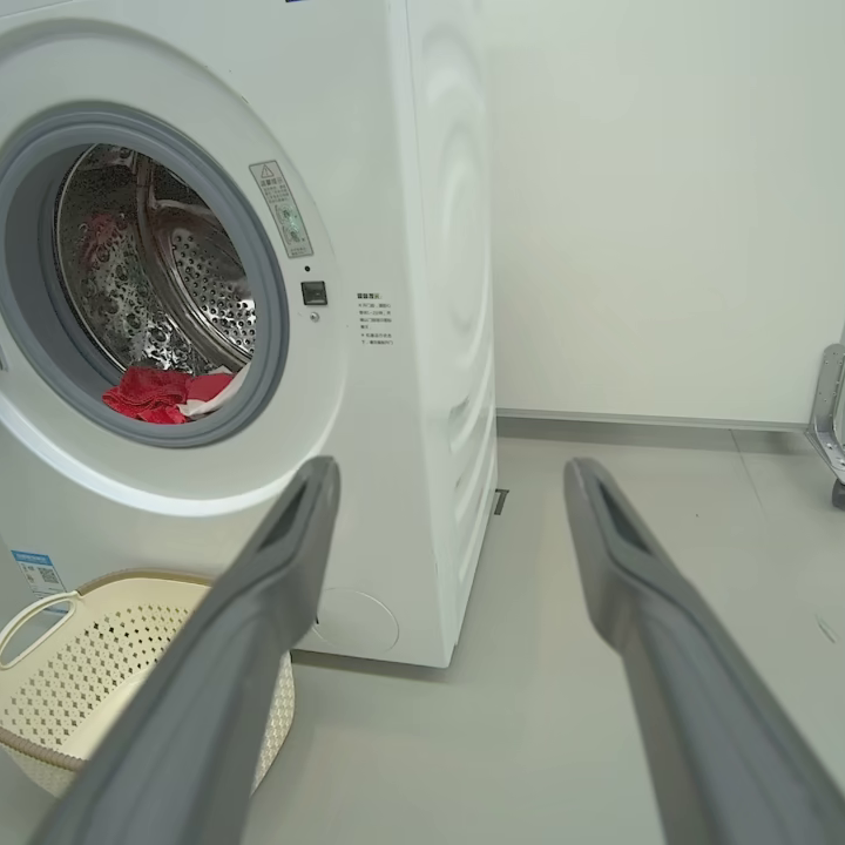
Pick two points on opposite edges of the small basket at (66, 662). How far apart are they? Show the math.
Actual size ≈ 22.3 cm
Edge pixels: (3, 749), (135, 570)
Size in pixels = √((135 - 3)² + (749 - 570)²) = 222 px
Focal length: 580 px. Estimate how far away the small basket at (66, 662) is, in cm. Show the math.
Depth = focal length × actual size / size in pixels = 580 × 22.3 / 222 = 58.3 cm
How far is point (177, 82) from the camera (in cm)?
43.6
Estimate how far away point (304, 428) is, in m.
0.56
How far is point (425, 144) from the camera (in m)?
0.46
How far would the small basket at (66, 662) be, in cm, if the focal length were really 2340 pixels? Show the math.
Depth = focal length × actual size / size in pixels = 2340 × 22.3 / 222 = 235.1 cm
